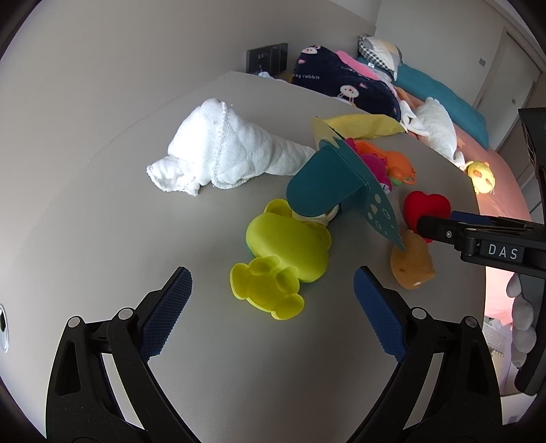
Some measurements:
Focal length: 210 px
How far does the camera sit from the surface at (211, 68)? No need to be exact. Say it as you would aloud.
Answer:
Two hundred eighty-nine millimetres.
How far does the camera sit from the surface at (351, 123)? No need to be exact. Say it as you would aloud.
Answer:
Two hundred thirteen millimetres.
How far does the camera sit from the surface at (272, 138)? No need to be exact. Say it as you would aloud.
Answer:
One hundred fifty millimetres.
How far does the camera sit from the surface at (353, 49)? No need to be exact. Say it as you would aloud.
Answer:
One thousand fifty-nine millimetres.
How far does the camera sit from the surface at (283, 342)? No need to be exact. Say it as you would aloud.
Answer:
One hundred thirteen millimetres.
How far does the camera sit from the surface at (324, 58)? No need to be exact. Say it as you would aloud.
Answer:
Four hundred ten millimetres.
